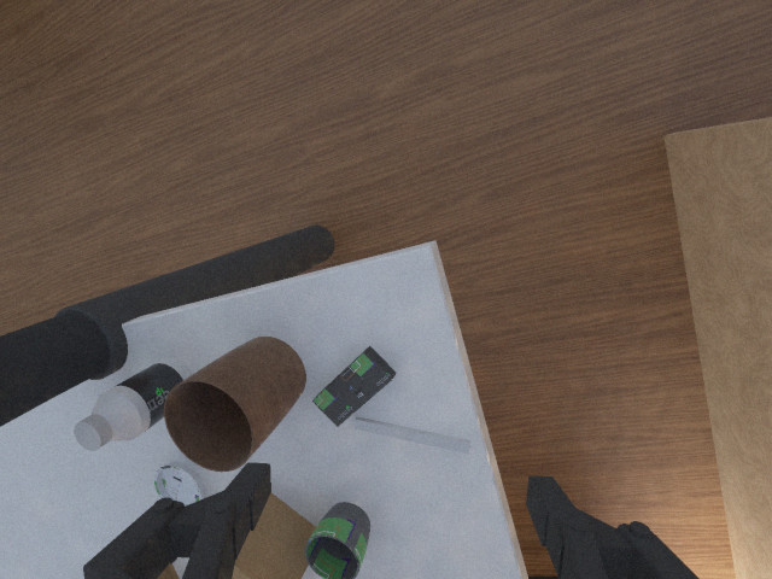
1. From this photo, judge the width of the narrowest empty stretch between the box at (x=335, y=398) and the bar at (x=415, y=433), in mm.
7 mm
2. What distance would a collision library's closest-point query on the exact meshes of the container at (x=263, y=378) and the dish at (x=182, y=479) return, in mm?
144 mm
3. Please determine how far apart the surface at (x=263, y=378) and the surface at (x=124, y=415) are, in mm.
146 mm
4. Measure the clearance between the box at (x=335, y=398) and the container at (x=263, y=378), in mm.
14 mm
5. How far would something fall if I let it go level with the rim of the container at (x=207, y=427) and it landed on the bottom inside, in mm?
95 mm
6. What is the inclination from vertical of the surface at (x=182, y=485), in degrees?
90°
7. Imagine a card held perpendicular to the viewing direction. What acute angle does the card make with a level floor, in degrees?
23°
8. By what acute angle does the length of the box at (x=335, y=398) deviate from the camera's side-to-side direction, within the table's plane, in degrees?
47°
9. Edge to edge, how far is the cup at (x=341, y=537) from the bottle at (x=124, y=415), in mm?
193 mm
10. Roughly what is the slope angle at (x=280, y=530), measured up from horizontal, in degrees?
90°
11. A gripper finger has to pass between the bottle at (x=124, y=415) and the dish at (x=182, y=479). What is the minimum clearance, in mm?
83 mm
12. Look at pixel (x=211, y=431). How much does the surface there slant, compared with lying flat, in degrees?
89°
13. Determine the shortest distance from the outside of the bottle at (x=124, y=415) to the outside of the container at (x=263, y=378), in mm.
57 mm
